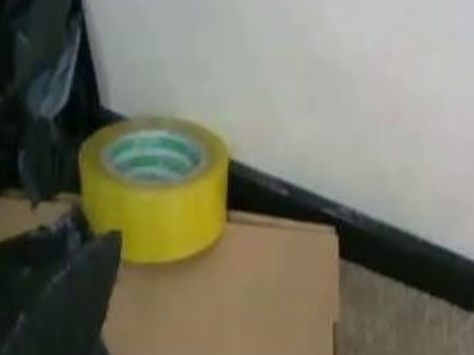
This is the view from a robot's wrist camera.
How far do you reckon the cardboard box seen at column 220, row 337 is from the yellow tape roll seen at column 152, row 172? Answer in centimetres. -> Approx. 11.8 cm
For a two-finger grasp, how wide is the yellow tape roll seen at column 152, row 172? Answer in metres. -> Approx. 0.110 m
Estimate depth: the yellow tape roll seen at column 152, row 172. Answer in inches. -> Approx. 17.9 in
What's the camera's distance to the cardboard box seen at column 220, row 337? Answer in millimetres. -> Approx. 430 mm
